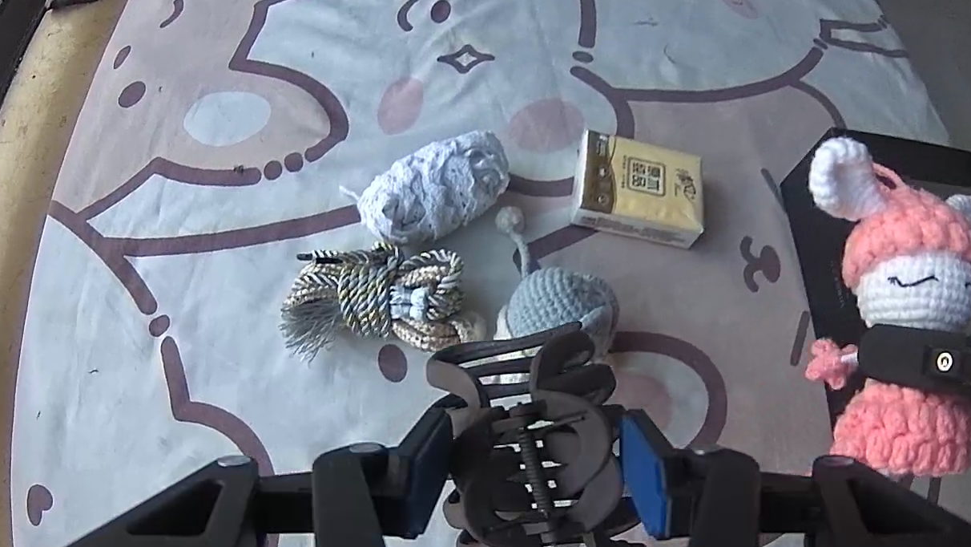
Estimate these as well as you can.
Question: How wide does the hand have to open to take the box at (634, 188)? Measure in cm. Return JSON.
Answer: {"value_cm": 7.6}

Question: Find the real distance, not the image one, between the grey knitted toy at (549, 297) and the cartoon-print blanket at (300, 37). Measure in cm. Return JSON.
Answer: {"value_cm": 27.7}

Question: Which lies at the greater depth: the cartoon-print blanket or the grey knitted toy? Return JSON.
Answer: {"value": "cartoon-print blanket"}

